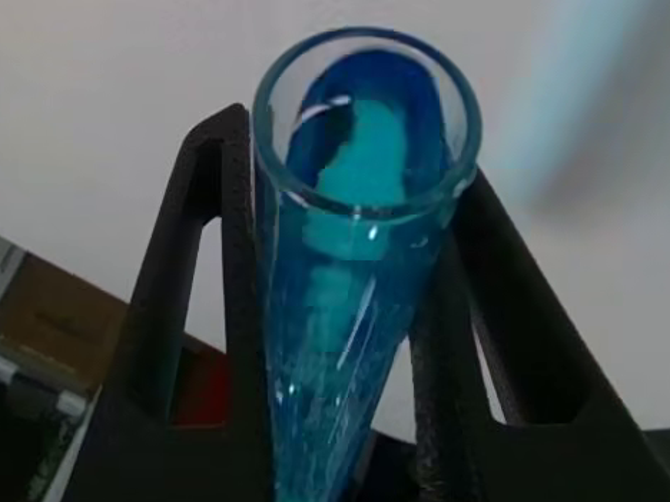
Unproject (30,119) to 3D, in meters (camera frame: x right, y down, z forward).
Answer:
(-0.104, -0.045, 0.305)

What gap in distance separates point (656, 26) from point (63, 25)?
0.502 ft

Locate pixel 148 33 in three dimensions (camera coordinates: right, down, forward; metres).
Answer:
(-0.048, -0.056, 0.231)

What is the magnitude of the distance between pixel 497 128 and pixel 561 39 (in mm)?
37

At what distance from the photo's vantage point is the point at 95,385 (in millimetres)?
2497

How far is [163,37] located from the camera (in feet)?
0.75

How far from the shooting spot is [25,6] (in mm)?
240

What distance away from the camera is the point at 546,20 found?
175 millimetres

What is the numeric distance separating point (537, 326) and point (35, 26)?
0.20 m

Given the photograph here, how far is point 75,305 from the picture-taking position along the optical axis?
2.49m

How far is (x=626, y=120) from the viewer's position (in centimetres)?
19.3

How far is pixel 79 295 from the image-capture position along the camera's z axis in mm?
2505

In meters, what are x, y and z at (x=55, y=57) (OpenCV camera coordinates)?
(-0.082, -0.057, 0.261)

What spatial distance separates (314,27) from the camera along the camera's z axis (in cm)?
20.3

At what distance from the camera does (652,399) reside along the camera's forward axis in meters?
0.32
